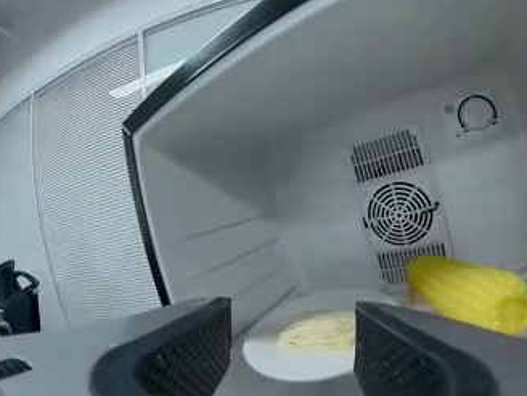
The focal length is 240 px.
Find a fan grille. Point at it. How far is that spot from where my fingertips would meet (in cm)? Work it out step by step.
Where the fingertips would meet: at (275, 299), depth ≈ 10.7 cm
Fan grille: at (402, 213), depth ≈ 27.9 cm
Ahead = object depth - fingertip depth = 27.9 - 10.7 = 17.2 cm
Right of the fingertips ≈ 14.3 cm
Down from the fingertips ≈ -1.9 cm
Total distance = √(ahead² + right² + down²) = √(17.2² + 14.3² + (-1.9)²) = 22.4 cm
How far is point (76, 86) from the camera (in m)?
1.337
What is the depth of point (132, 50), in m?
1.329
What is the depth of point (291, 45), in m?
0.135
